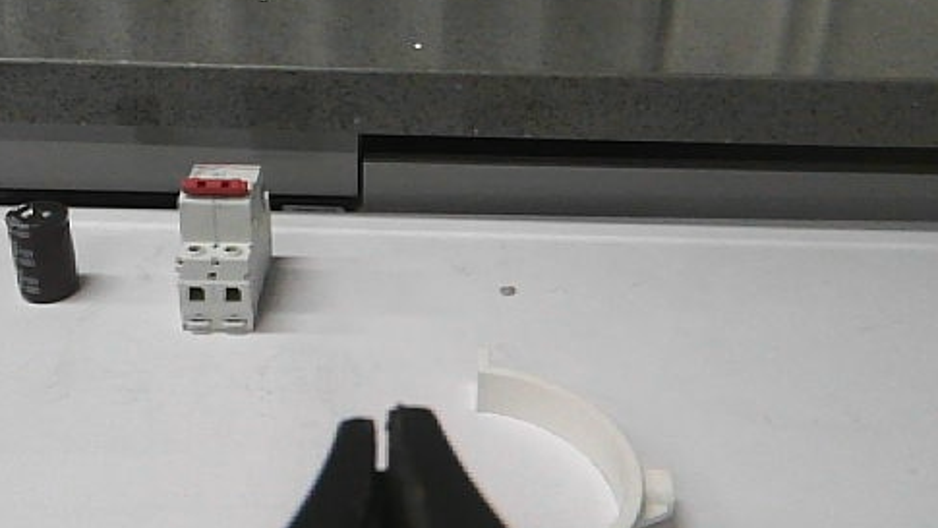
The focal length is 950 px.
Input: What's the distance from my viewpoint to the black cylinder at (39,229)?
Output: The camera is 47.8 cm from the black cylinder at (39,229).
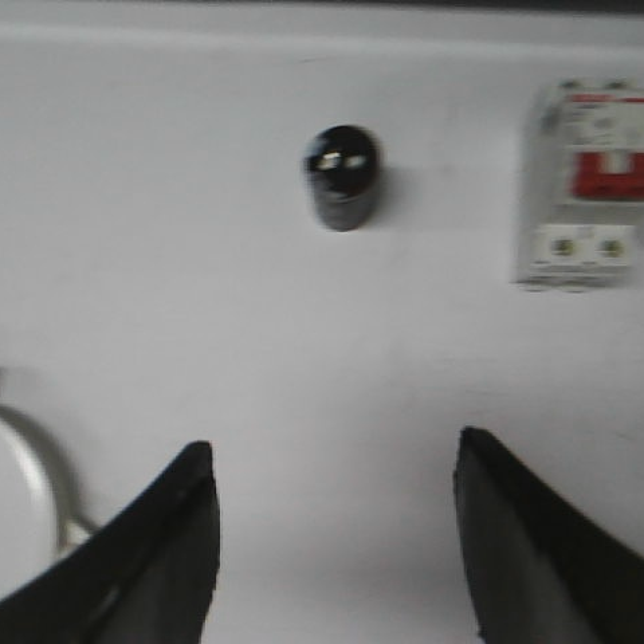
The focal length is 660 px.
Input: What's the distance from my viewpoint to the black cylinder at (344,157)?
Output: The camera is 25.8 cm from the black cylinder at (344,157).
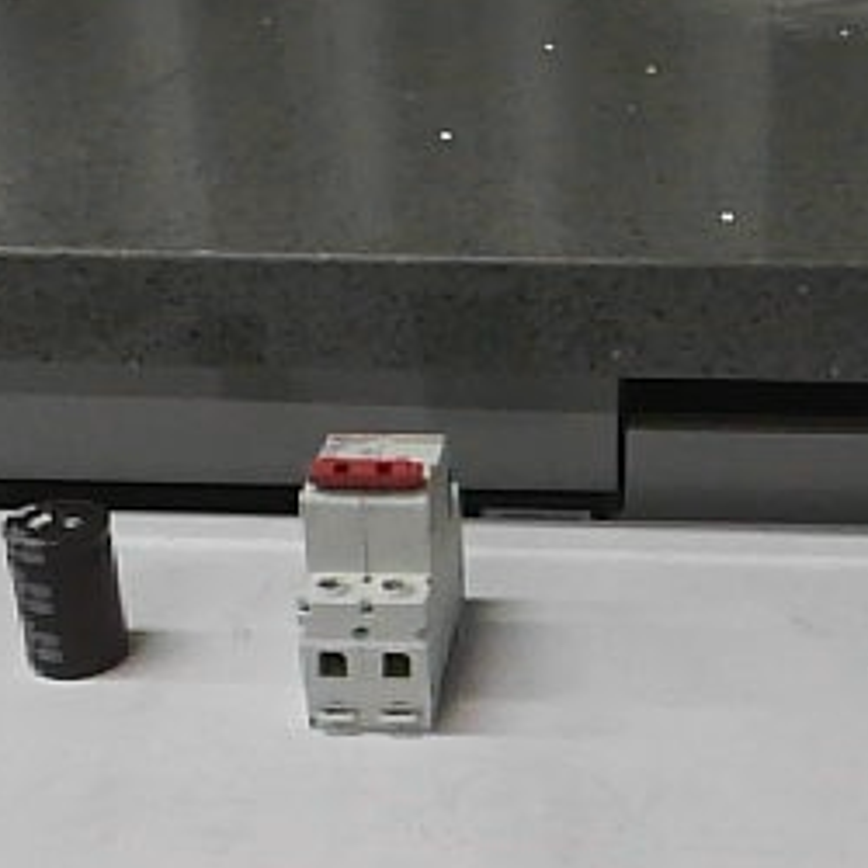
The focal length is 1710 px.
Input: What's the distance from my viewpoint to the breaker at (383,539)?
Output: The camera is 46.1 cm from the breaker at (383,539).
